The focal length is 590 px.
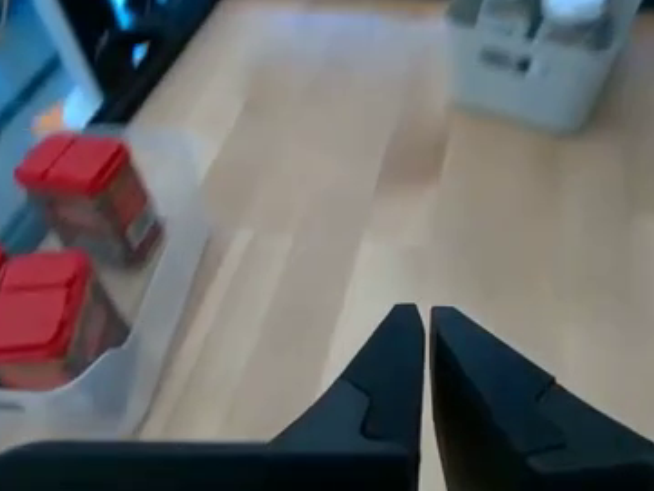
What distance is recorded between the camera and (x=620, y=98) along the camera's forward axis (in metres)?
0.499

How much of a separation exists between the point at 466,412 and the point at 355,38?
57.5 cm

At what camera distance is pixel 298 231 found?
0.434m

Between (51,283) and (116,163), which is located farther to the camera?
(116,163)

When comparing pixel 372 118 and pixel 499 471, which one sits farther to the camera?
pixel 372 118

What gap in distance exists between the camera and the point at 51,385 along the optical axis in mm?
306

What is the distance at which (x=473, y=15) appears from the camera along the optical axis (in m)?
0.500

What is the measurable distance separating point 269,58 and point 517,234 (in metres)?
0.318

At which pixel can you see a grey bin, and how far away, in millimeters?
(531, 71), 442 millimeters

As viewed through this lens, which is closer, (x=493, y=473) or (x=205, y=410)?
(x=493, y=473)

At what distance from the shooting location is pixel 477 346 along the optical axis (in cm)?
8.4

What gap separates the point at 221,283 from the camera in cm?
41.0

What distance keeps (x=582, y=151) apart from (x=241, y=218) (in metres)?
0.275

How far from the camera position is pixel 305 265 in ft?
1.351

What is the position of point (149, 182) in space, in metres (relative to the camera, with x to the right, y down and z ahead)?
(-0.128, -0.046, 0.430)

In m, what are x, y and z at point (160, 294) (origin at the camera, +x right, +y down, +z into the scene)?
(-0.100, 0.029, 0.358)

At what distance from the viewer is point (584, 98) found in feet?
1.455

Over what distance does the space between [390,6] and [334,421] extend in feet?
2.102
